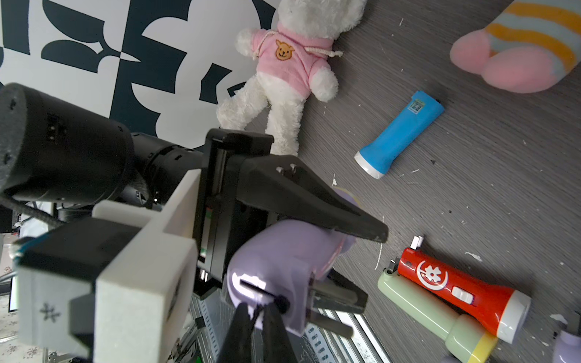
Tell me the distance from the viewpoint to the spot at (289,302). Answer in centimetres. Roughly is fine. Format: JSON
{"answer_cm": 10}
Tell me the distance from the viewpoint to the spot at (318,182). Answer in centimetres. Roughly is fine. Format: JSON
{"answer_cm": 17}
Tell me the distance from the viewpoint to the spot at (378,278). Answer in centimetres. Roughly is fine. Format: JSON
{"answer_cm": 40}
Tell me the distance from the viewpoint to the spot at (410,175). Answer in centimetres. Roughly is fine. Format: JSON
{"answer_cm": 37}
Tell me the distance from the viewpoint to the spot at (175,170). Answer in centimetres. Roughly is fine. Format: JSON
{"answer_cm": 17}
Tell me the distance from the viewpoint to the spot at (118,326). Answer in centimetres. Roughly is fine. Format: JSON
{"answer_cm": 7}
